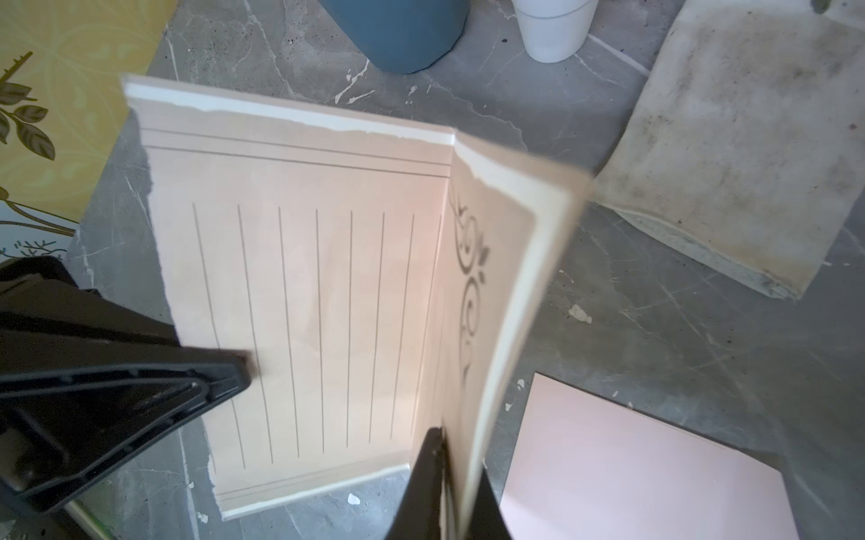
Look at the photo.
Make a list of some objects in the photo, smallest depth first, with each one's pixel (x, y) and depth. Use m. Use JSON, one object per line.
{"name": "pink paper sheet", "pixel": [584, 465], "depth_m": 0.186}
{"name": "beige cloth", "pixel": [741, 151], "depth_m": 0.189}
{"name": "white cup", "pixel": [552, 31], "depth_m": 0.221}
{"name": "blue cup", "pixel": [397, 36], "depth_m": 0.246}

